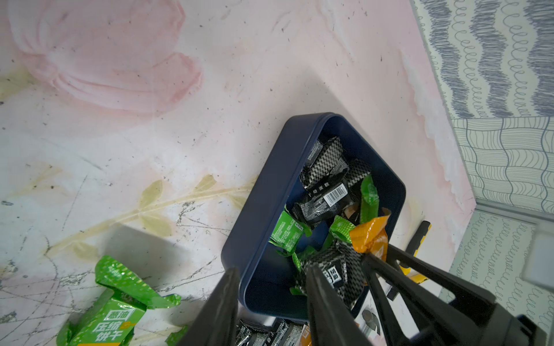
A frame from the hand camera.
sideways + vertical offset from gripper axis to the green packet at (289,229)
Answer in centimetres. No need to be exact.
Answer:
2 centimeters to the right; 7 centimeters down
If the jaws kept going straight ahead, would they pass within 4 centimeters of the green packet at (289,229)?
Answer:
no
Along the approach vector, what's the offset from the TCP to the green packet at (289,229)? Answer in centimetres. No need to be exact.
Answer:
10 centimeters
